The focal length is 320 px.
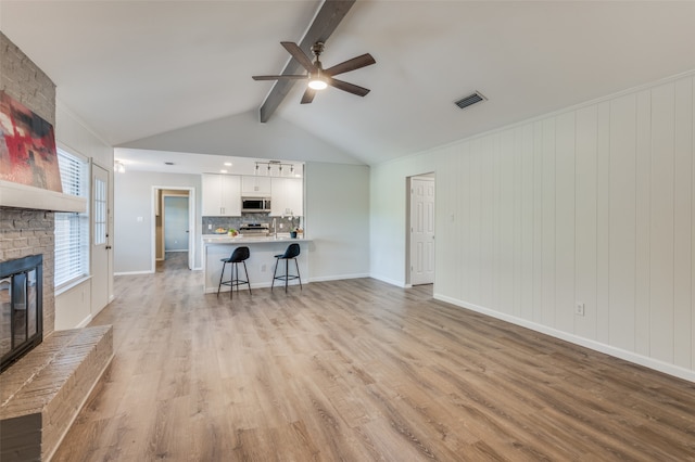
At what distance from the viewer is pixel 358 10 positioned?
9.64 ft

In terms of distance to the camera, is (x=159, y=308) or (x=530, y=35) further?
(x=159, y=308)

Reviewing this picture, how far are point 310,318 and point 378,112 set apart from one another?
3.14m

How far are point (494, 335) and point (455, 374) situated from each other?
1.19m

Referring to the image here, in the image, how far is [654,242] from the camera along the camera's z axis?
284cm

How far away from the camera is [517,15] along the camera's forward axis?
2.59 m

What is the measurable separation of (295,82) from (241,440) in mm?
4151

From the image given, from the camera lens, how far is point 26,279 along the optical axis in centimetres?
229

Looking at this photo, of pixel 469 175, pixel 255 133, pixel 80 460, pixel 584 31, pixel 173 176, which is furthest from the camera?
pixel 173 176

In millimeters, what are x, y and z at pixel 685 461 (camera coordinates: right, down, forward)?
(1835, 1252, 1743)

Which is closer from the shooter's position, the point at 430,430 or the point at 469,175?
the point at 430,430

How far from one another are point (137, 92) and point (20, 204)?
2.17 m

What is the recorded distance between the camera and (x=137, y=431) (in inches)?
77.7

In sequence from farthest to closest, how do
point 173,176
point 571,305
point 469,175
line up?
point 173,176, point 469,175, point 571,305

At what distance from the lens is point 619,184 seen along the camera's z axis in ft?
10.0

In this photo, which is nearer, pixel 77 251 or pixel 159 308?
pixel 77 251

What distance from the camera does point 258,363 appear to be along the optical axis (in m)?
2.93

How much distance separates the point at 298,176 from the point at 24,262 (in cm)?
630

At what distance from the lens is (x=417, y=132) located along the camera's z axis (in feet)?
16.4

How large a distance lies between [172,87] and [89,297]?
9.15 ft

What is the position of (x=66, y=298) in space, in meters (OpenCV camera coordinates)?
(-2.91, 0.70, 3.33)

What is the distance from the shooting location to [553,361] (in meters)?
2.97

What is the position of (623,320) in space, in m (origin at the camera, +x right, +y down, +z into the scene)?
(2.61, 0.85, 3.04)
